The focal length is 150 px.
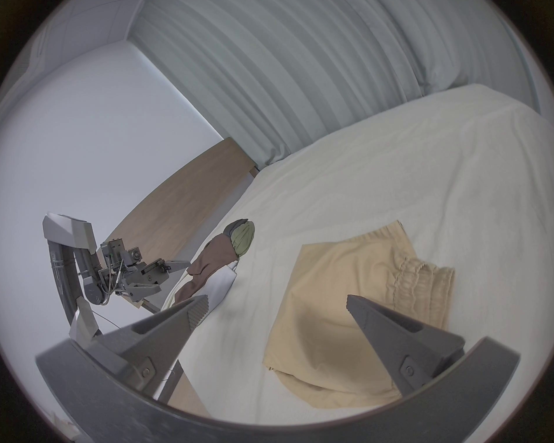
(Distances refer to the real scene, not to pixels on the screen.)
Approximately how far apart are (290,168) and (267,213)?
0.438 meters

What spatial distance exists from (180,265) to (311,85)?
4.026 ft

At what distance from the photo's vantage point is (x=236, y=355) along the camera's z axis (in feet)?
0.799

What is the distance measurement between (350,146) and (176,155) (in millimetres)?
1219

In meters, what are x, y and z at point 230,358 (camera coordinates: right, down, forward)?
(-0.098, 0.289, 0.245)

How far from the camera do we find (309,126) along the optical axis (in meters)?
1.039

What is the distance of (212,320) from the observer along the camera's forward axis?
36.9cm

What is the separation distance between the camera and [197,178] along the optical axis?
104.4 centimetres

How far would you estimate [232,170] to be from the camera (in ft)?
4.189

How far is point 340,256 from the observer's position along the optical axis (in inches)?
9.30

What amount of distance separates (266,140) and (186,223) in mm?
944

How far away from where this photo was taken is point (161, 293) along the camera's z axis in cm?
72.8

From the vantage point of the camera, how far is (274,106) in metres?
1.026

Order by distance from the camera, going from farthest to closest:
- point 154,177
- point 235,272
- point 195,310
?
point 154,177 > point 235,272 > point 195,310

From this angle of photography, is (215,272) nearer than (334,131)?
Yes

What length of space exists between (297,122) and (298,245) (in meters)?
1.076

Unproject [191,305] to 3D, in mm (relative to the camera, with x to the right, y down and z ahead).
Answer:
(-48, 47, 72)

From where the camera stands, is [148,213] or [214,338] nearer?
[214,338]

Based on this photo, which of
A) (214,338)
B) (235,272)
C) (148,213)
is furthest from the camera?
(148,213)

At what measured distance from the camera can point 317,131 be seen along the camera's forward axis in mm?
1054

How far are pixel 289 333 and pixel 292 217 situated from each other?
0.347 metres

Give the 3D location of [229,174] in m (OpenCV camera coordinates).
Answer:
(-0.409, -0.408, 1.255)

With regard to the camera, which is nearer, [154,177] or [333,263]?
[333,263]
